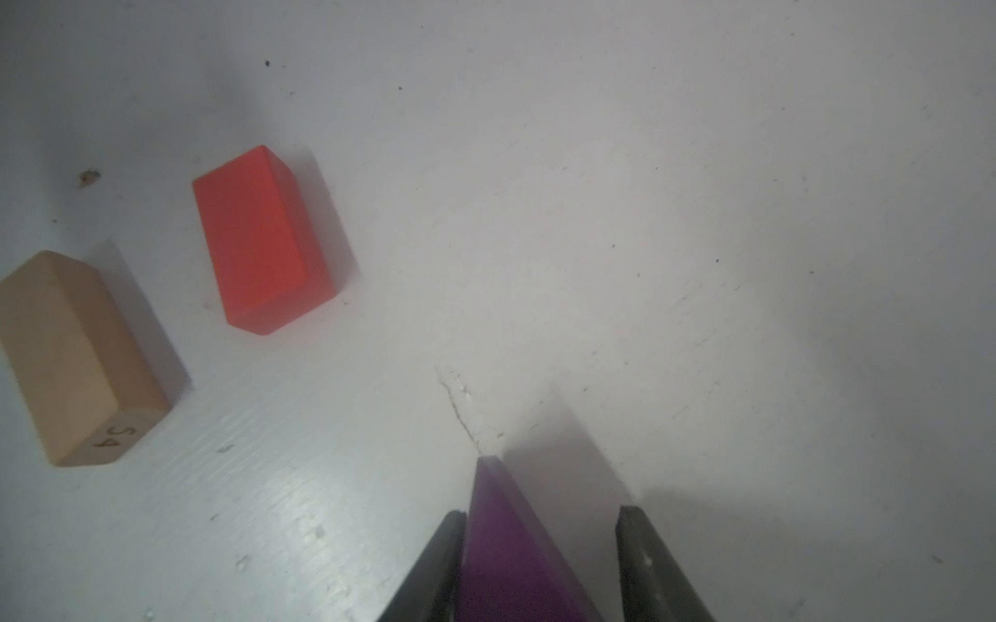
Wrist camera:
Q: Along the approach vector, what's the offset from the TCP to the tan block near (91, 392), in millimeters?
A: about 21 mm
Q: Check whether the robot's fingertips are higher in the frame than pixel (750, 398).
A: no
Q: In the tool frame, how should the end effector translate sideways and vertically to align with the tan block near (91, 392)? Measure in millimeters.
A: 129 mm to the left; 22 mm up
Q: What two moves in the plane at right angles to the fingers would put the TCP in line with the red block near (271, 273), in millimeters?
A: 79 mm to the left; 50 mm up
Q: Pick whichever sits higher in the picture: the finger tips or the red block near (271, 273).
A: the red block near (271, 273)
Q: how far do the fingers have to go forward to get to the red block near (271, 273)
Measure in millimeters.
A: about 42 mm
